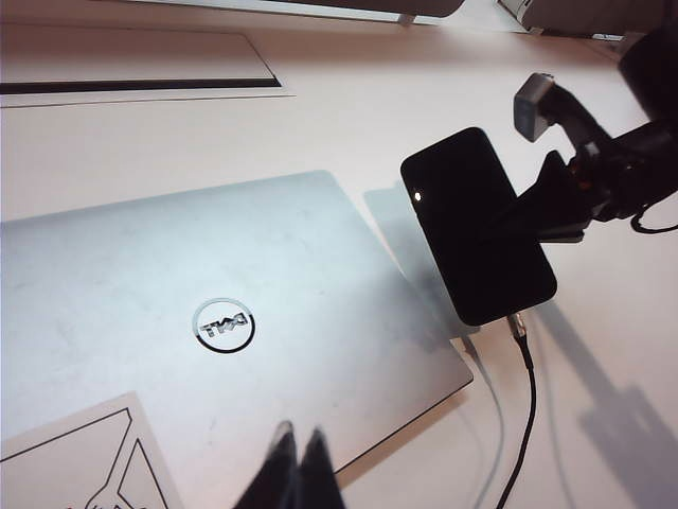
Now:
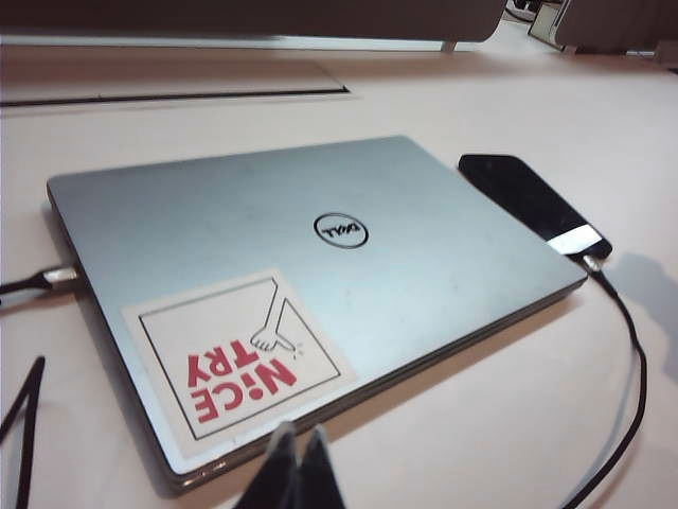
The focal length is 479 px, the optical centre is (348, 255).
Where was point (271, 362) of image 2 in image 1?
out of view
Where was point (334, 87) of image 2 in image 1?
[262, 76]
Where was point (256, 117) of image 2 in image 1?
[159, 124]
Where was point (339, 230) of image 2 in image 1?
[222, 325]
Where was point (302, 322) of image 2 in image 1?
[151, 475]
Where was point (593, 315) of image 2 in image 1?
[469, 417]
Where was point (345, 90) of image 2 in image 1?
[275, 81]
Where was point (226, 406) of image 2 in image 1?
out of view
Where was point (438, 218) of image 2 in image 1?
[336, 302]
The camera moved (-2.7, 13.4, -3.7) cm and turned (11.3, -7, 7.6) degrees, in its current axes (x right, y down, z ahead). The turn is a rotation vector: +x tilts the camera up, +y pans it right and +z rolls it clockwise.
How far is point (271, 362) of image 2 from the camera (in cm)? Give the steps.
In image 1: out of view, so can't triangulate
Depth by eye ≈ 24.3 cm
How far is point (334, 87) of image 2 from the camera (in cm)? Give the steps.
In image 1: (262, 76)
Lens distortion: small
Corrected for the turn = (262, 76) rotated by (-11.3, 7, -7.6) degrees = (309, 187)
Parallax in y = 187 - 87 = 100 px
Pixels from centre = 187 - 255 = -68 px
Depth = (focal length · move down - pixels from centre · move ahead) / parallax = (479 · 13.4 - (-68) · (-3.7)) / 100 = (6418.6 - 251.6) / 100 = 6167 / 100 = 61.7 cm
